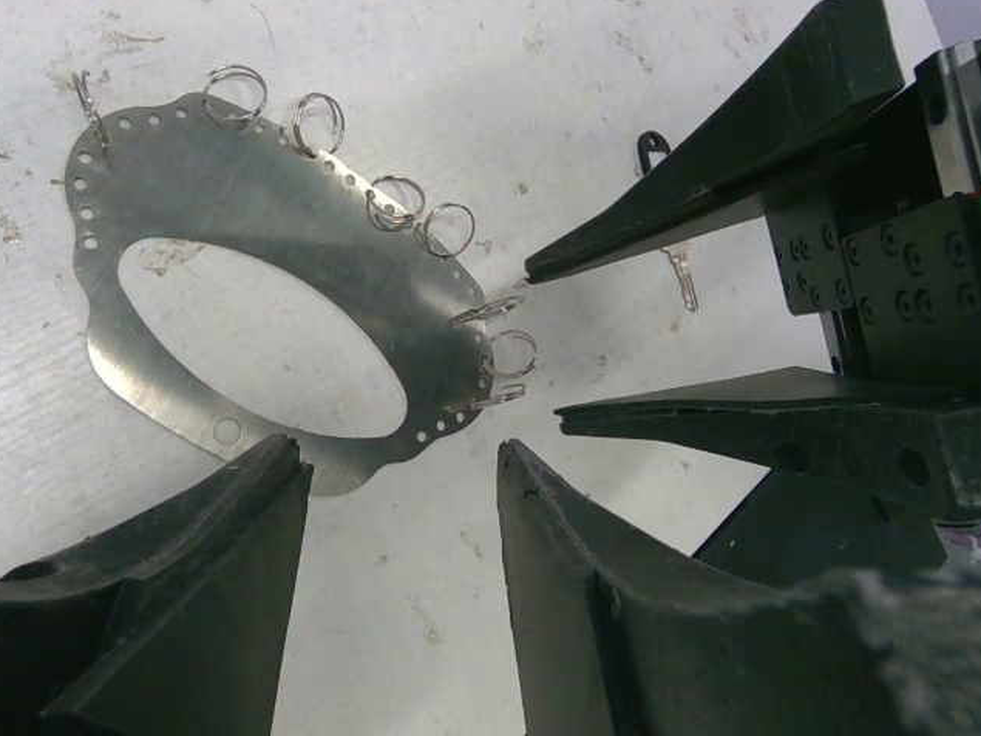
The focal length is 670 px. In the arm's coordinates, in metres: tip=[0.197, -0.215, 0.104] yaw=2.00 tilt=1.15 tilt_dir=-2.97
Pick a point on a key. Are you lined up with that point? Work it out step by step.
Key: at (689, 288)
Spot straight below the gripper: (270, 468)
Gap right in the picture ~ 0.216 m
Gap up in the picture ~ 0.099 m
Picture right, in the arm's axes = (cos(yaw), sin(yaw)) = (cos(2.00), sin(2.00)) = (-0.416, 0.909)
Picture up, in the arm's axes = (-sin(yaw), cos(yaw)) = (-0.909, -0.416)
Move = gap right * picture right + gap up * picture up = 0.216 * (-0.416, 0.909) + 0.099 * (-0.909, -0.416) = (-0.180, 0.155) m
New position = tip + move = (0.197, -0.215) + (-0.180, 0.155) = (0.017, -0.060) m
Length of the move = sqrt((-0.180)**2 + 0.155**2) = 0.238 m
Lined up (within 0.02 m)? 0.238 >= 0.02, so no
